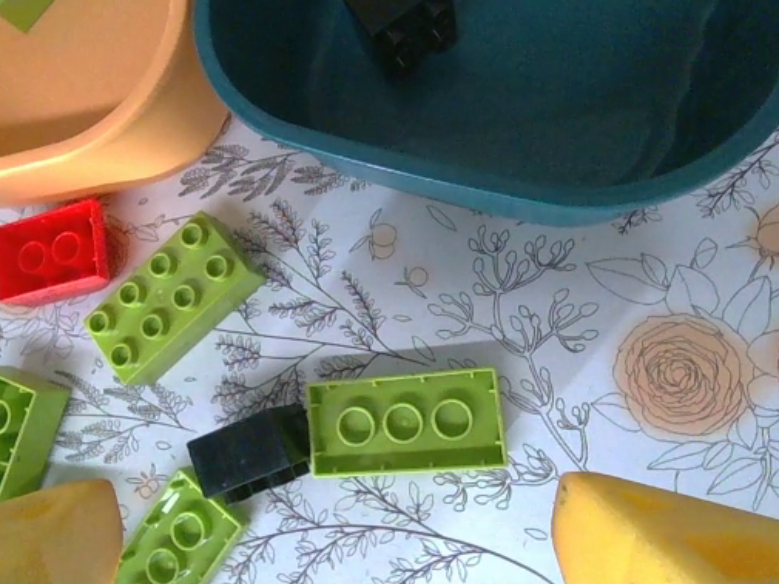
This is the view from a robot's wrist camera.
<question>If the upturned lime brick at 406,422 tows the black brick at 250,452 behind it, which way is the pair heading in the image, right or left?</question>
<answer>Right.</answer>
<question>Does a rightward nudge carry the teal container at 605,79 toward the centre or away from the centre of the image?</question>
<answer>Away from the centre.</answer>
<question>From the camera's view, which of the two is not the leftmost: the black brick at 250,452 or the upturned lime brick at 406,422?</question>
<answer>The upturned lime brick.</answer>
